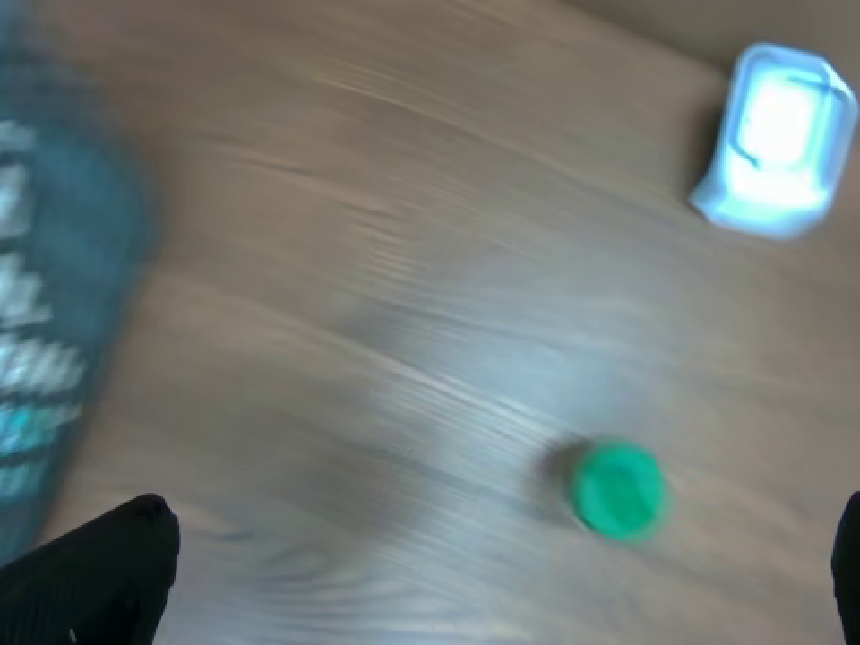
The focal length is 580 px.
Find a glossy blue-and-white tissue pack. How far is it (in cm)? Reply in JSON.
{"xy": [767, 187], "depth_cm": 48.3}
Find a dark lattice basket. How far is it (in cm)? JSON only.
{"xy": [31, 232], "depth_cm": 29.5}
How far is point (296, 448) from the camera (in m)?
0.456
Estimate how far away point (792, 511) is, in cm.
50.6
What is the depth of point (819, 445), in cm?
52.0
